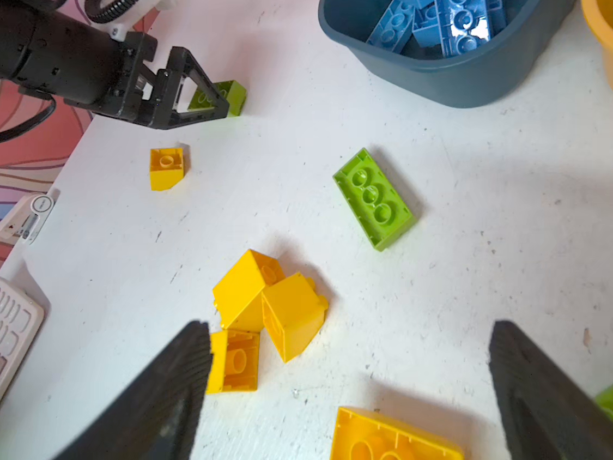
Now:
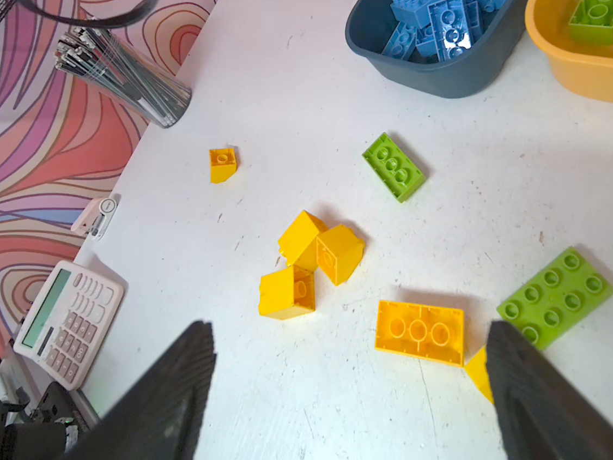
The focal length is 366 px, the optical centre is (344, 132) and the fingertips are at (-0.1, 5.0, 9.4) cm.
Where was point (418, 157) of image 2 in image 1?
[408, 186]
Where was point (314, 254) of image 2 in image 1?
[258, 313]
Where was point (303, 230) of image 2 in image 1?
[245, 279]
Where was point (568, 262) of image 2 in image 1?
out of view
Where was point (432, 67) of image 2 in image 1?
[433, 65]
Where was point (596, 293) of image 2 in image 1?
out of view
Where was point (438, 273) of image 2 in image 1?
[428, 367]
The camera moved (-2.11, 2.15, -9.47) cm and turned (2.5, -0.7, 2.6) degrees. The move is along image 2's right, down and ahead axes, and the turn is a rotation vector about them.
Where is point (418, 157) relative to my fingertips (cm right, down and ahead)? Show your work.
Match in image 1: (408, 186)
Lens distortion: small
With the camera's turn undone = (408, 186) rotated by (-2.5, 0.7, -2.6) degrees = (416, 199)
Shift in y = 199 − 157 = 42 px
Pixels from centre = 199 − 132 = 67 px
Depth = (focal length × move down − pixels from centre × move ahead) ÷ shift = (366 × 2.15 − 67 × (-9.47)) ÷ 42 = (786.9 − (-634.49)) ÷ 42 = 1421.39 ÷ 42 = 33.8 cm
Right of the camera = (x − centre x) × depth ÷ focal length = (418 − 344) × 33.8 ÷ 366 = 6.8 cm
Down from the camera = (y − centre y) × depth ÷ focal length = (157 − 132) × 33.8 ÷ 366 = 2.3 cm
Offset = (right, down, depth) − fingertips = (6.8, 2.3, 33.8) − (-0.1, 5.0, 9.4) = (6.9, -2.7, 24.4) cm
Between the fingers? no
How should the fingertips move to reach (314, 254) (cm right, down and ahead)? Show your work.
Match in image 1: (258, 313)
Lens distortion: small
With the camera's turn undone = (258, 313) rotated by (-2.5, 0.7, -2.6) degrees = (270, 337)
Shift in y = 337 − 254 = 83 px
Pixels from centre = 337 − 132 = 205 px
Depth = (focal length × move down − pixels from centre × move ahead) ÷ shift = (366 × 2.15 − 205 × (-9.47)) ÷ 83 = (786.9 − (-1941.35)) ÷ 83 = 2728.25 ÷ 83 = 32.9 cm
Right of the camera ≈ -2.7 cm
Down from the camera ≈ 10.3 cm
Offset = (right, down, depth) − fingertips = (-2.7, 10.3, 32.9) − (-0.1, 5.0, 9.4) = (-2.6, 5.3, 23.5) cm
Between the fingers? no
